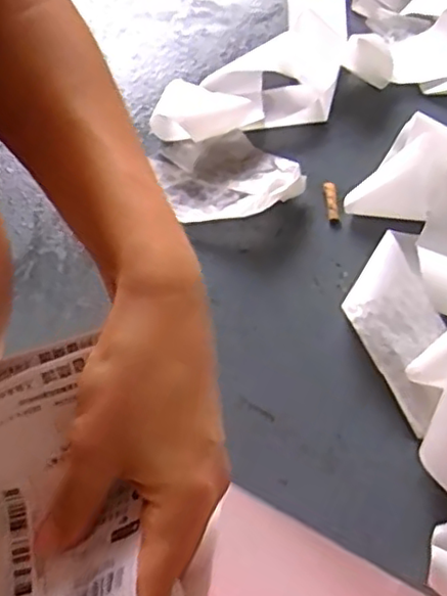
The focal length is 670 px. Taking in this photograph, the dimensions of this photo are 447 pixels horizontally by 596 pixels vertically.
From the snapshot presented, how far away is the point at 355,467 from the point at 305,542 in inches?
7.28

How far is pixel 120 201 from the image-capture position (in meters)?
0.278

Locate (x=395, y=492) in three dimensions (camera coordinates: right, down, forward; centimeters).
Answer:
(13.1, 14.7, 52.5)

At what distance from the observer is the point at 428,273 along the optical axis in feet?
2.055

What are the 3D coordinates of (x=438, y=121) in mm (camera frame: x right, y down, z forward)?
(225, -186, 686)

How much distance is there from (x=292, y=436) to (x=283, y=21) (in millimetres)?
541

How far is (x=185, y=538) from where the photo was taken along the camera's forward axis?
26.5 centimetres

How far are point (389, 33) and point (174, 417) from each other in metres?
0.698

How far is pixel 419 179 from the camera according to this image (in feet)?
2.113

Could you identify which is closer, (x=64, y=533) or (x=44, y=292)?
(x=64, y=533)

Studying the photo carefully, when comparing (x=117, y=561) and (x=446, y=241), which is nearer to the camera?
(x=117, y=561)

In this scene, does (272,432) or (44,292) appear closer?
(272,432)

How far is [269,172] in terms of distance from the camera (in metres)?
0.691

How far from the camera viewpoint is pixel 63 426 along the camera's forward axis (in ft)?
0.976

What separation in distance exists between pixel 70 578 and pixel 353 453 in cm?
30.0

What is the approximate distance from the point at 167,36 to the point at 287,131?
208 mm

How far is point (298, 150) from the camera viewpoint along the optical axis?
0.716m

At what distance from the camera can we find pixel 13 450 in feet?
0.979

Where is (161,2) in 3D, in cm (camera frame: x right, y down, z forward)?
(-8.1, -38.4, 84.1)

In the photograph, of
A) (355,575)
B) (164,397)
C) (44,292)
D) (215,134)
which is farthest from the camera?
(215,134)

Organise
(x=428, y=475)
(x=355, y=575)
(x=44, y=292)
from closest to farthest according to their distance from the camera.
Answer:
(x=355, y=575), (x=428, y=475), (x=44, y=292)

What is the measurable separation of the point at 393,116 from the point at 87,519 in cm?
60.8

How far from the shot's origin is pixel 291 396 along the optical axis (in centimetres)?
56.5
